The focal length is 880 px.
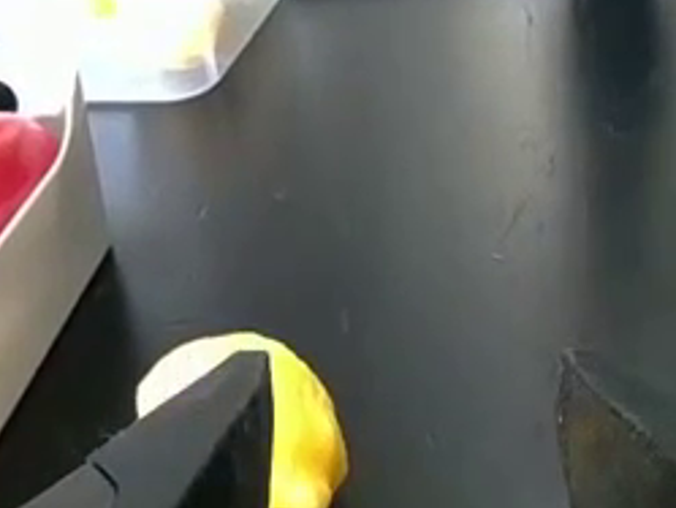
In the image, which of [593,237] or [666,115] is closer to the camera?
[593,237]

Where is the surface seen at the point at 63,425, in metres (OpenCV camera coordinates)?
(-0.090, 0.056, 0.291)

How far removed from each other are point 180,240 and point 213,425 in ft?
0.97

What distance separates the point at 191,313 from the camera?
33.1 centimetres

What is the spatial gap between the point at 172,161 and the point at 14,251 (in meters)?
0.15

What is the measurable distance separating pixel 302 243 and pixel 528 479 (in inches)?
5.70

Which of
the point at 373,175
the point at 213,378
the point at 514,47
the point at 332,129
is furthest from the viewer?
the point at 514,47

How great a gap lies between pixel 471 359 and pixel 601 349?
0.04m

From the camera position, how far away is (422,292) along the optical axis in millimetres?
323

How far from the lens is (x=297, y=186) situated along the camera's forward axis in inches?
15.48

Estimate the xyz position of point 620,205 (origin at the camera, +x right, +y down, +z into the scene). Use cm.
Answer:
(11.3, -2.0, 35.0)

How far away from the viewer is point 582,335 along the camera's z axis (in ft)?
0.96

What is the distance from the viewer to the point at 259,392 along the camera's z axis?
91mm

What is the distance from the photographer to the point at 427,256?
1.115 feet

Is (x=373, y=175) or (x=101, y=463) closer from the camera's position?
(x=101, y=463)

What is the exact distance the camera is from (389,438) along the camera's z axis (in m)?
0.27

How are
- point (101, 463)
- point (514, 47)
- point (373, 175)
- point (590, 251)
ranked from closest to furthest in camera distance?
1. point (101, 463)
2. point (590, 251)
3. point (373, 175)
4. point (514, 47)

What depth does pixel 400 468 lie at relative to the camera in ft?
0.85

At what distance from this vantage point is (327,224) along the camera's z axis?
366mm

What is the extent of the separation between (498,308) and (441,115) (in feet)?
0.48

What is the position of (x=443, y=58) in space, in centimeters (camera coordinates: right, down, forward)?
(5.8, -10.6, 47.7)

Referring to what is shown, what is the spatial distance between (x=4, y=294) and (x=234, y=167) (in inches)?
6.00
